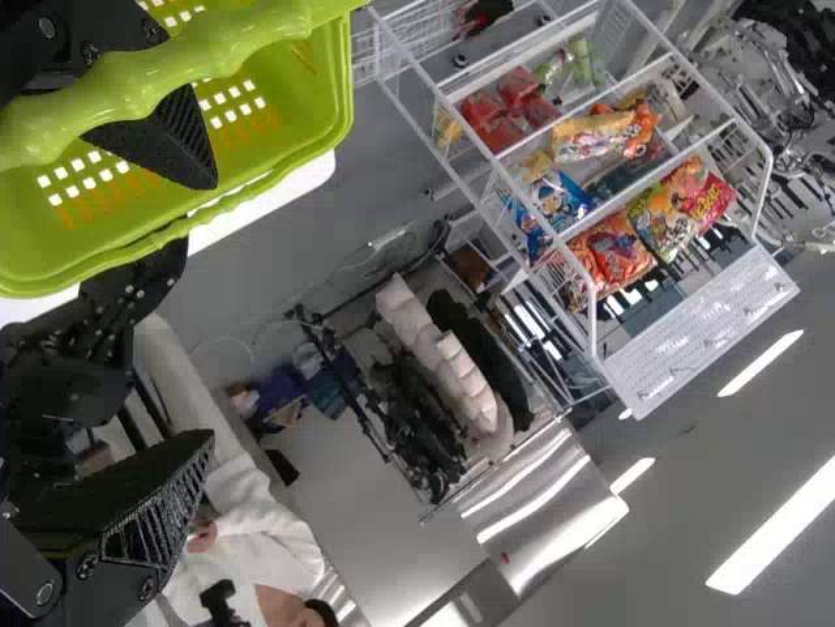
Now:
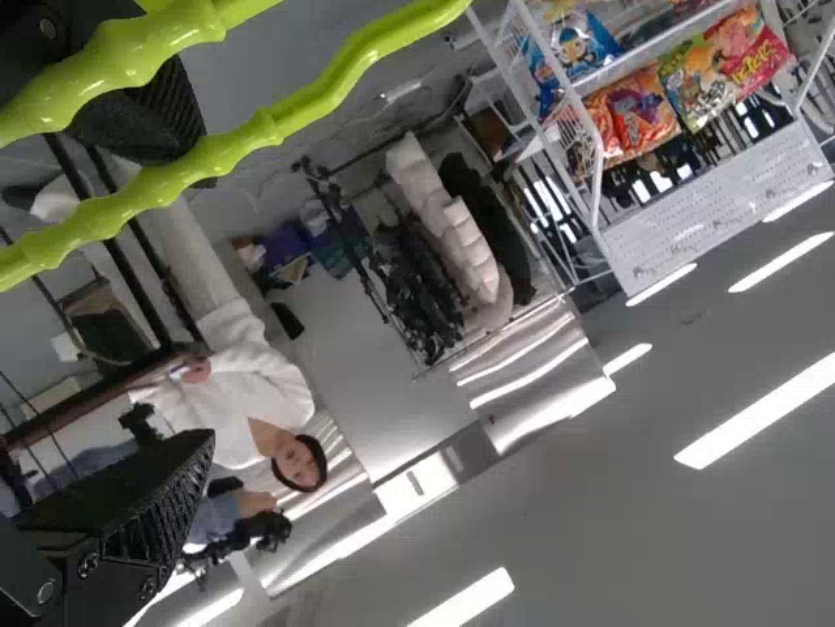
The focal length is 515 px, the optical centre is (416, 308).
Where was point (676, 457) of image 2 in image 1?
[708, 584]
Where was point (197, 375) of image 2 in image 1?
[203, 542]
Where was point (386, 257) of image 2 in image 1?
[383, 395]
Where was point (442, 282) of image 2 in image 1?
[441, 416]
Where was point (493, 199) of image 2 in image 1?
[481, 328]
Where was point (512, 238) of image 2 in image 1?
[504, 365]
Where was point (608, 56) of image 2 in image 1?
[582, 206]
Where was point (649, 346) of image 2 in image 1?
[652, 460]
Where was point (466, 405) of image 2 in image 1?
[474, 541]
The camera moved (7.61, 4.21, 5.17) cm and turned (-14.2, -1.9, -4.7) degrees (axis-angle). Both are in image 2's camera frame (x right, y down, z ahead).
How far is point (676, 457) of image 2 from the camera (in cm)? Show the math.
Match in image 1: (708, 584)
Lens distortion: small
Without the rotation = (708, 584) rotated by (14.2, 1.9, 4.7) degrees = (684, 461)
Shift in x = 684 - 676 = 8 px, too small to triangulate
Depth ≈ 303.1 cm
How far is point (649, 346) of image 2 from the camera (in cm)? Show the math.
Match in image 1: (652, 460)
Lens distortion: small
Without the rotation = (652, 460) rotated by (14.2, 1.9, 4.7) degrees = (654, 348)
Shift in x = 654 - 649 = 5 px, too small to triangulate
Depth ≈ 542.2 cm
